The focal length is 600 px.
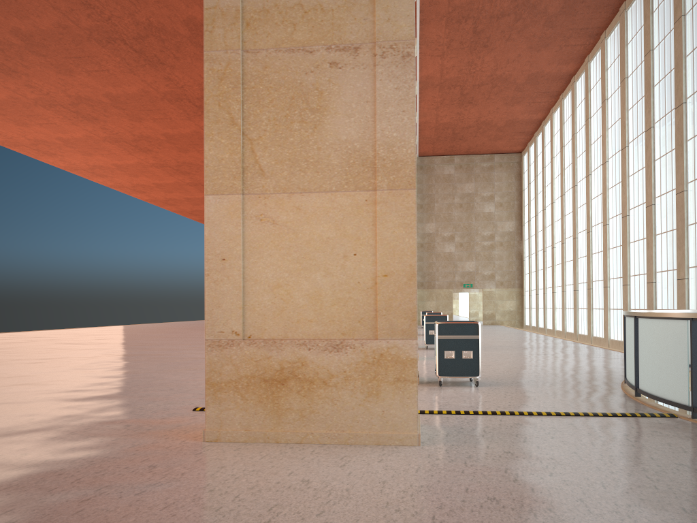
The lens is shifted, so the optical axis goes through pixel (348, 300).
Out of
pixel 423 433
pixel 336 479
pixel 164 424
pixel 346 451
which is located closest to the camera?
pixel 336 479

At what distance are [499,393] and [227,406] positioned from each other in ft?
22.5

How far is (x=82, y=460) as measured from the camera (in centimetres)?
755

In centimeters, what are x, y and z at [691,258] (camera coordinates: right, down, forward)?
(1348, -167, 2364)

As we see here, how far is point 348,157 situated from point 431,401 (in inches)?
224

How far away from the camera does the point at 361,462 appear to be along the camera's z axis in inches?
290

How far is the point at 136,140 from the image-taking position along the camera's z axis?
182 feet

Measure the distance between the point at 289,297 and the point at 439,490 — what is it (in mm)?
3512

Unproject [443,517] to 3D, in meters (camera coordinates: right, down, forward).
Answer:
(0.86, 1.95, 5.44)

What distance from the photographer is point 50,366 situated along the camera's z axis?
20178mm

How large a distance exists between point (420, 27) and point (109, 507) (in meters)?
33.0

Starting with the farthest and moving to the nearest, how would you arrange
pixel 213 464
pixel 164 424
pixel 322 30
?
pixel 164 424 > pixel 322 30 > pixel 213 464

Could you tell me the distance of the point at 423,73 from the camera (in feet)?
131

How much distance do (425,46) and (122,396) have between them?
98.4 feet

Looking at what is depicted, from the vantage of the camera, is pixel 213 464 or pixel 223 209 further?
pixel 223 209

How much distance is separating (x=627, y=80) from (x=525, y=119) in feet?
64.6

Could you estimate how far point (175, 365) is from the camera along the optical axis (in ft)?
66.0

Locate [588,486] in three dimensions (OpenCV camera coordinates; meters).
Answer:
(2.52, 1.95, 6.34)

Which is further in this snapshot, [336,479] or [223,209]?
[223,209]

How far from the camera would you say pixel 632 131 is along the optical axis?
30.0 meters

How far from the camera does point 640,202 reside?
1144 inches

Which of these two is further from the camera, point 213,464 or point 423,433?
point 423,433

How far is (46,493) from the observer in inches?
245
